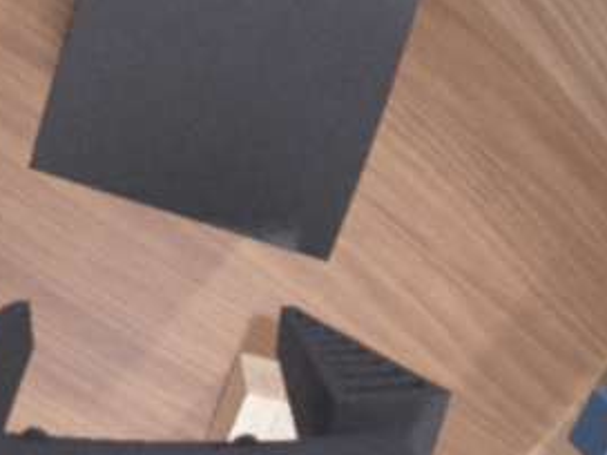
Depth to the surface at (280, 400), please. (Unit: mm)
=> 205 mm
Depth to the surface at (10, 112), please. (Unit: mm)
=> 186 mm
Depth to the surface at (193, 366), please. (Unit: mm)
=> 231 mm
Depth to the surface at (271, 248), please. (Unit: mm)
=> 223 mm
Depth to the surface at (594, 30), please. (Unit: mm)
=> 230 mm
